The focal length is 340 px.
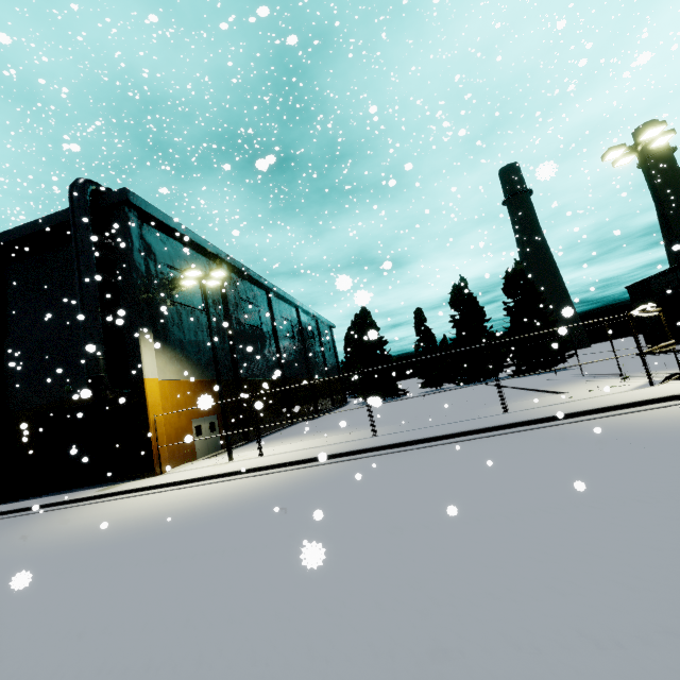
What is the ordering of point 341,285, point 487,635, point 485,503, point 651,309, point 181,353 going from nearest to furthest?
point 341,285 → point 487,635 → point 485,503 → point 651,309 → point 181,353

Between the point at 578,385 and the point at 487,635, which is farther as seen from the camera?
the point at 578,385

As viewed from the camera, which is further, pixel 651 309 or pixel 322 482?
pixel 651 309

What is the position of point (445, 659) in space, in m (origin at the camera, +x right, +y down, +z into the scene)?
(0.95, 2.88, 3.06)

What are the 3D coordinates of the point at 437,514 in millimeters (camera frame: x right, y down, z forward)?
(1763, 3169, 6164)

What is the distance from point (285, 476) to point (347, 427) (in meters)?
10.7

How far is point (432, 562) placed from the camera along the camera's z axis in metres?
4.65

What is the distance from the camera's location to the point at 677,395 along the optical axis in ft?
35.8

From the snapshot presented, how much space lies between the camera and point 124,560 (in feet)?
23.4

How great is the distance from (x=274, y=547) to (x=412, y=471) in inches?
177

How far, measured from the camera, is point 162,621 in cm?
458

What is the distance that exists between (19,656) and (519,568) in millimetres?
6541

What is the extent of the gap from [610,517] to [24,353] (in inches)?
1080

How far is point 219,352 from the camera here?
86.4 feet

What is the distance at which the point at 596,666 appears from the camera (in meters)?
2.68

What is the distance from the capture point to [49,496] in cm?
1780

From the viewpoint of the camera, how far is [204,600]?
4875 mm

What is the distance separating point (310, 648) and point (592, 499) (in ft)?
16.0

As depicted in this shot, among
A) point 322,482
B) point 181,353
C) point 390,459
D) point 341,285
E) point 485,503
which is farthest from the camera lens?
point 181,353

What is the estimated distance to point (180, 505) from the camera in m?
11.1

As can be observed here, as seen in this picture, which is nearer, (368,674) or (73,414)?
(368,674)

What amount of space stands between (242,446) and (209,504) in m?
14.4

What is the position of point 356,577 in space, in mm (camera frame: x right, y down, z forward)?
(225, 3249, 4652)
